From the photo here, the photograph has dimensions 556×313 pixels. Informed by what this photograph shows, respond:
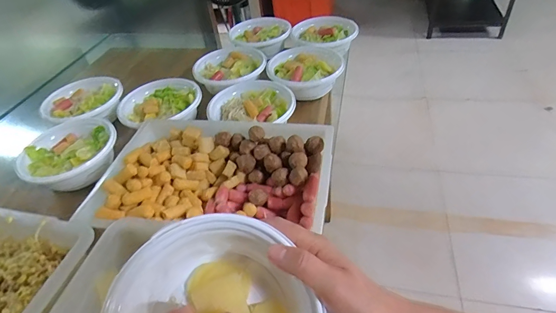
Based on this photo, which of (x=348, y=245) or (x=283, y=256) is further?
(x=348, y=245)

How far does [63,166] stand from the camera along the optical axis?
594 millimetres

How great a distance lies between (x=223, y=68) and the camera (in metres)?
0.799

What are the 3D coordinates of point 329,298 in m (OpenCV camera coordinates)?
(0.040, 0.109, 0.260)

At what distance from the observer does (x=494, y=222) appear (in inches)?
50.27

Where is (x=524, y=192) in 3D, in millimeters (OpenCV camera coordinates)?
(1024, 148, 1407)

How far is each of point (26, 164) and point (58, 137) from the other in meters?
0.073

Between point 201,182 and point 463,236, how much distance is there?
1199 millimetres

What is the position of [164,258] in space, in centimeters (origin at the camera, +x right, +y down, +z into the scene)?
(-9.9, 8.8, 29.4)

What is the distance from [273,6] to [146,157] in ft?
6.893

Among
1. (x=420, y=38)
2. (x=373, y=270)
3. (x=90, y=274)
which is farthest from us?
(x=420, y=38)

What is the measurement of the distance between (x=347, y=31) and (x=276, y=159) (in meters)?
0.490

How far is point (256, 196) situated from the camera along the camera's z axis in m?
0.489

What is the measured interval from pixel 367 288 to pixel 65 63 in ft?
3.783

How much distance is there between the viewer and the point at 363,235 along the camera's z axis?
1281 mm

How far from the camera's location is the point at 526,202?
4.661ft

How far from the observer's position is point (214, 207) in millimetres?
486

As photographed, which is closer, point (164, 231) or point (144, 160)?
point (164, 231)

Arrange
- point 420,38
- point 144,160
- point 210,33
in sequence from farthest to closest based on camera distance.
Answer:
point 420,38
point 210,33
point 144,160

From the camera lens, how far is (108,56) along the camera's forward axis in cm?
102.4

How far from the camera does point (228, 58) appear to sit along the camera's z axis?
81.6 centimetres

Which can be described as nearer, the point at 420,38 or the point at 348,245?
the point at 348,245

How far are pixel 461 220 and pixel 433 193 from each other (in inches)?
6.96
